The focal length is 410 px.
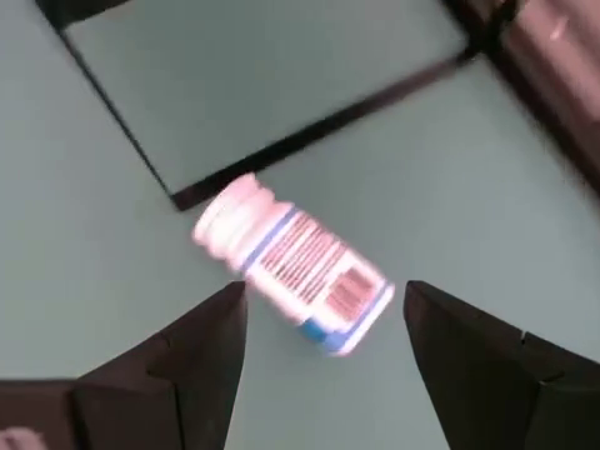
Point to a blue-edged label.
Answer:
(298, 268)

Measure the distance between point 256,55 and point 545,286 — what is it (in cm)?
20.9

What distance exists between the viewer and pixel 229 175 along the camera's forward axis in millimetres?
218

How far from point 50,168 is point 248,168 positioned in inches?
4.10

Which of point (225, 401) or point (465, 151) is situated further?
point (465, 151)

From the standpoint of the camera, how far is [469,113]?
0.803 feet

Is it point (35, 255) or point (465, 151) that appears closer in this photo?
point (35, 255)

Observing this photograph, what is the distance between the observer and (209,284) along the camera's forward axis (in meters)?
0.204

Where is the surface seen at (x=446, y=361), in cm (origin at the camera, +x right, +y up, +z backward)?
(3.0, -2.8, -8.4)

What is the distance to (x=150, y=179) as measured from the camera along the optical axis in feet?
0.699

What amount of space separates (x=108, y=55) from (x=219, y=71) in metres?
0.064

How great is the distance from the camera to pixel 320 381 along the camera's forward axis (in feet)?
0.652

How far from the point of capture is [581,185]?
0.792ft

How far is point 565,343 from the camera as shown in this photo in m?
0.218

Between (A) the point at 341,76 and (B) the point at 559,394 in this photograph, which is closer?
(B) the point at 559,394

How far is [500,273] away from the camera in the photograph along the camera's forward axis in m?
0.223

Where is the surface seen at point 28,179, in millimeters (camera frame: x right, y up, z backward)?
(-142, 24, -206)

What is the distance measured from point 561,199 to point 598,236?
0.094 feet
